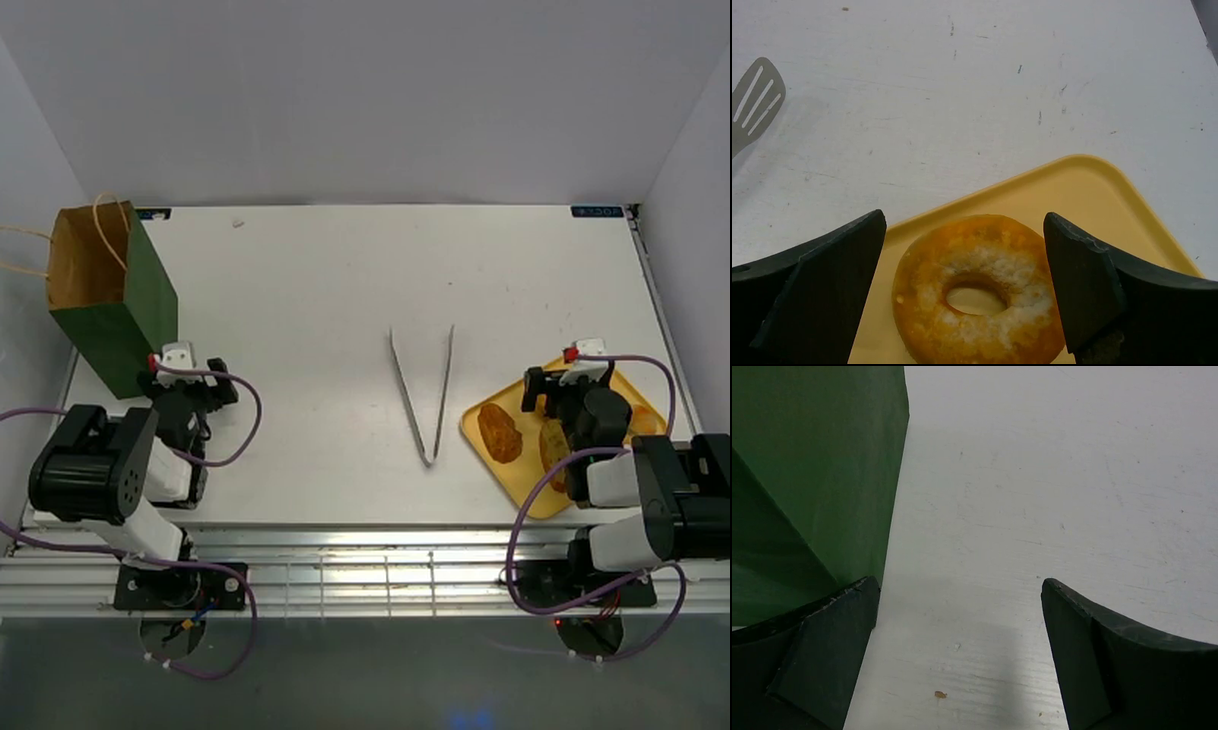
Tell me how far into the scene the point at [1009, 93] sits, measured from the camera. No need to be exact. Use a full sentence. The point at [1009, 93] appears at a camera distance of 26 centimetres.
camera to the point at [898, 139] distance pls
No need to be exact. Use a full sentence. The point at [898, 139] has a depth from the camera of 23 centimetres.
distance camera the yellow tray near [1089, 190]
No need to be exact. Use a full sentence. The camera is separated from the yellow tray near [1089, 190] by 22 centimetres.
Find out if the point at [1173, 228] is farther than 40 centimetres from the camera No
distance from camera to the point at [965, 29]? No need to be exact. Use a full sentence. The camera sees the point at [965, 29] at a depth of 30 centimetres.
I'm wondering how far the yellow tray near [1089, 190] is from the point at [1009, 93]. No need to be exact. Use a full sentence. The distance separating the point at [1009, 93] and the yellow tray near [1089, 190] is roughly 11 centimetres.
